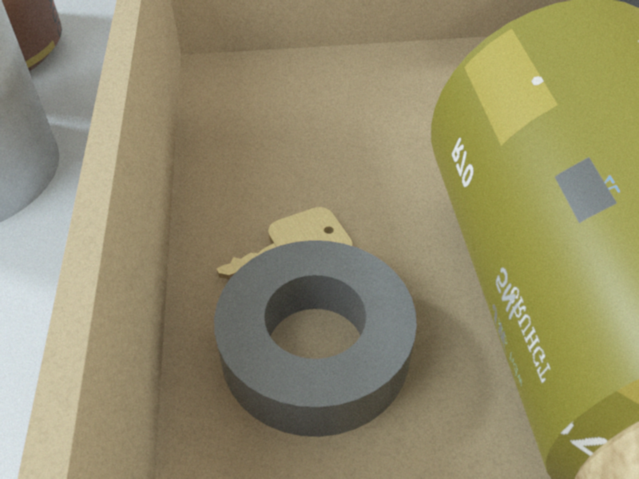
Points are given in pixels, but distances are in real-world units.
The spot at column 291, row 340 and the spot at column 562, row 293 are 0.097 metres apart.
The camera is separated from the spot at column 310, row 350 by 0.214 metres.
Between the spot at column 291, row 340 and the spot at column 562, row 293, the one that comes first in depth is the spot at column 562, row 293.
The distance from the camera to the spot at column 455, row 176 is 0.205 metres.
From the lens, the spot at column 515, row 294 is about 0.164 metres away.
